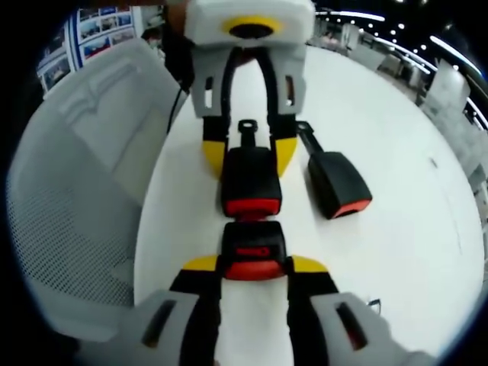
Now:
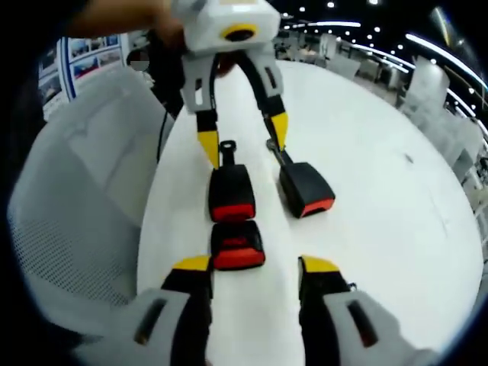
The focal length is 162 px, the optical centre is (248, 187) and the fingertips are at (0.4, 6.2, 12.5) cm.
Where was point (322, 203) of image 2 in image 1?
[358, 205]
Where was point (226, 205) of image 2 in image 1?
[243, 198]
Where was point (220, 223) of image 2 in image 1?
[235, 221]
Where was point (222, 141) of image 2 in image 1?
[241, 120]
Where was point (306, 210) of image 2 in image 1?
[340, 211]
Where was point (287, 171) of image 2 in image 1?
[320, 162]
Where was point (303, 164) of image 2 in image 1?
[336, 154]
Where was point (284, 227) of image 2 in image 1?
[312, 228]
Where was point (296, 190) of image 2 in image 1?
[331, 187]
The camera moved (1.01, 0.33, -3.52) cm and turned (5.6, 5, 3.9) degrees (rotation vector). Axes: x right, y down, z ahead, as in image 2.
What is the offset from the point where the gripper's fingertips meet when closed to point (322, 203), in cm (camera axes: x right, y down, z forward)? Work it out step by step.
In image 1: (358, 205)
Lens distortion: too large to triangulate
Depth: about 16.7 cm
Right of the camera: about 8.3 cm
Down from the camera: about 1.8 cm
From the fingertips = (right, down, depth) - fingertips = (8.3, 1.8, 16.7) - (0.4, 6.2, 12.5) = (7.9, -4.4, 4.2) cm
Is that point where the fingertips would close? no
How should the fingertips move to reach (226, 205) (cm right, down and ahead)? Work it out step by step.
In image 1: (243, 198)
Lens distortion: small
Corrected for the turn = (243, 198) rotated by (-5.6, -5, -3.9) degrees = (230, 215)
Parallax in y = 215 - 205 = 10 px
Pixels from centre = 215 - 187 = 28 px
Depth = (focal length * move down - pixels from centre * move ahead) / parallax = (162 * 0.33 - 28 * (-3.52)) / 10 = (53.46 - (-98.56)) / 10 = 152.02 / 10 = 15.2 cm
Right of the camera = (x - centre x) * depth / focal length = (226 - 248) * 15.2 / 162 = -2.1 cm
Down from the camera = (y - centre y) * depth / focal length = (205 - 187) * 15.2 / 162 = 1.7 cm
From the fingertips = (right, down, depth) - fingertips = (-2.1, 1.7, 15.2) - (0.4, 6.2, 12.5) = (-2.5, -4.5, 2.7) cm
Is that point where the fingertips would close? no
